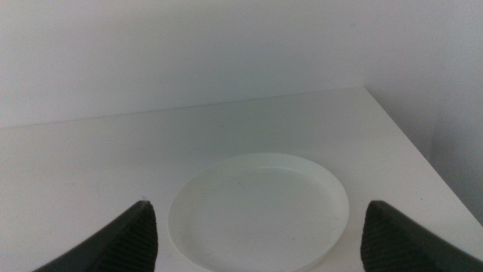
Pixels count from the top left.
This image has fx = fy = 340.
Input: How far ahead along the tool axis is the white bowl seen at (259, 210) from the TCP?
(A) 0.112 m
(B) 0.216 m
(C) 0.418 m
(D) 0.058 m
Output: (B) 0.216 m
